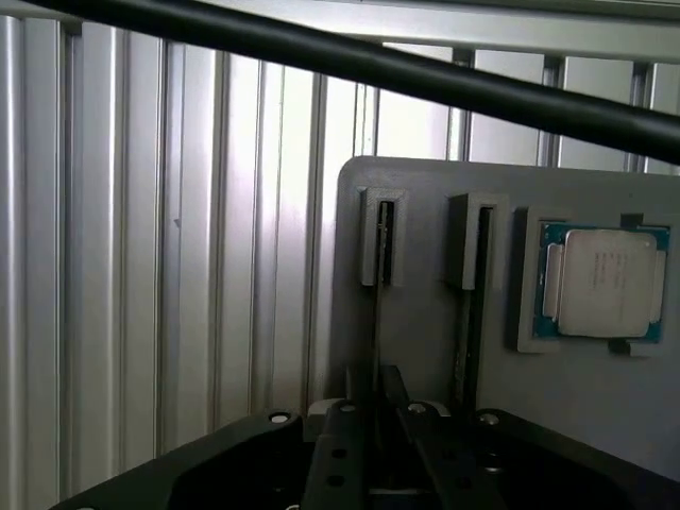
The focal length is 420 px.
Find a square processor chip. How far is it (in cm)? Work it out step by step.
Location: (600, 275)
Endpoints: (539, 279), (662, 286)
Span in the image = √((662 - 539)² + (286 - 279)²) = 123 px
Actual span ≈ 5.1 cm
Distance from the camera = focal length × actual span / span in the image = 420 × 5.1 / 123 = 17.4 cm
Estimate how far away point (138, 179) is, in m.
0.170
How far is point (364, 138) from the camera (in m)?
0.174
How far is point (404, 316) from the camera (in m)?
0.172
